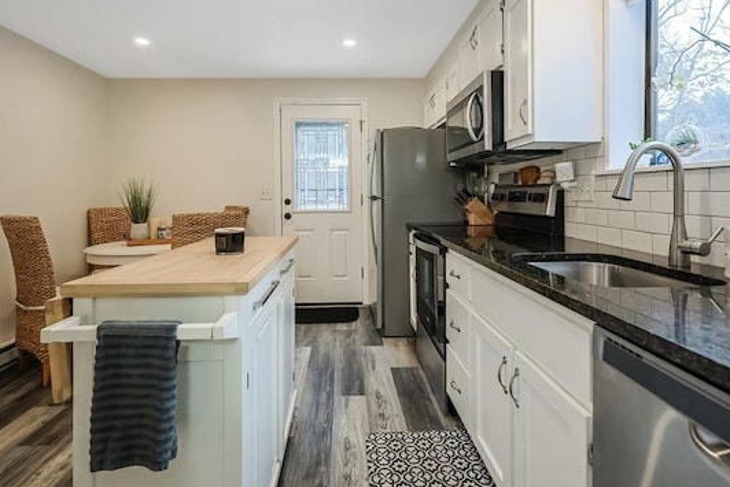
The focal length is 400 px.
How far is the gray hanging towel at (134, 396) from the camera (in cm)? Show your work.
Opposite edges: (136, 320), (132, 466)
True span ≈ 35.5 cm
Span in the image = √((136 − 132)² + (466 − 320)²) = 146 px
Distance = focal length × true span ÷ span in the image = 400 × 35.5 ÷ 146 = 97.3 cm
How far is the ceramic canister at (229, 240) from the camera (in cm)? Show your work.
Opposite edges: (214, 240), (244, 240)
True span ≈ 11.9 cm
Span in the image = 244 − 214 = 30 px
Distance = focal length × true span ÷ span in the image = 400 × 11.9 ÷ 30 = 158.7 cm
